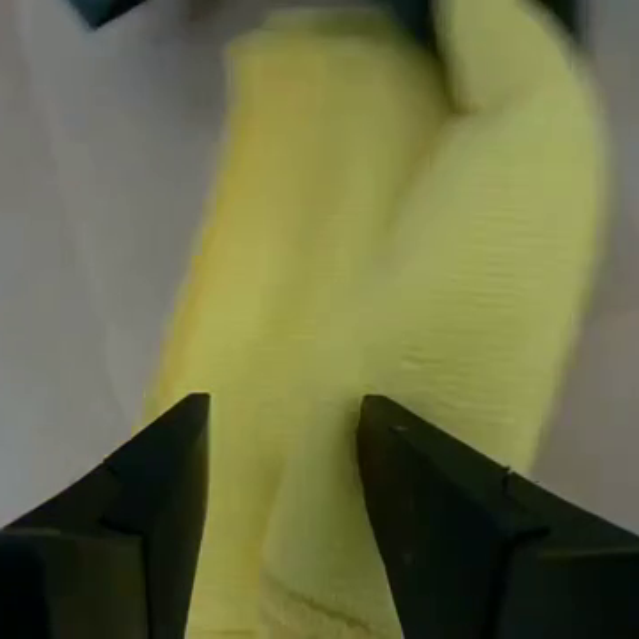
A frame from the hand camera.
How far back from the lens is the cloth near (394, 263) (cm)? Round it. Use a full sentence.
The z-distance from the camera to the cloth near (394, 263) is 12cm.
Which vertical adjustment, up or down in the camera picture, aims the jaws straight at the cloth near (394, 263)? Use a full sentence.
To aim directly at the cloth near (394, 263), the end effector must shift, in its own camera frame, up.
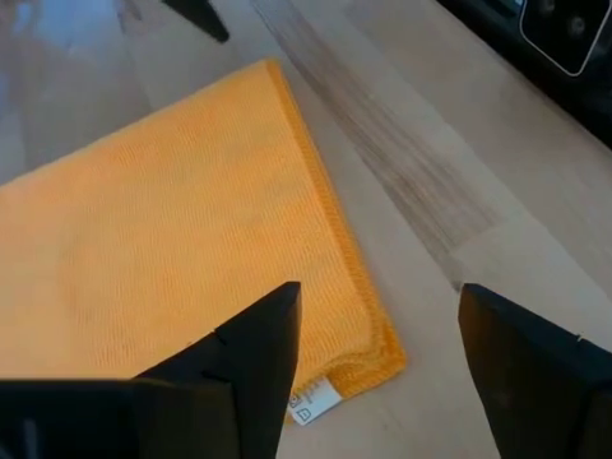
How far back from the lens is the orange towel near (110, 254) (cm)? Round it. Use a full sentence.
The z-distance from the camera to the orange towel near (110, 254) is 23cm.
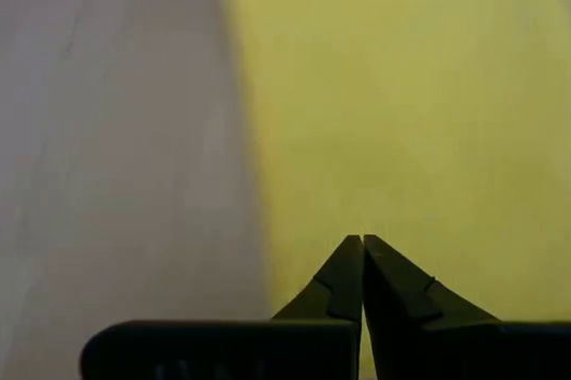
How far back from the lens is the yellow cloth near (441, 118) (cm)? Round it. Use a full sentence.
The z-distance from the camera to the yellow cloth near (441, 118) is 15cm.
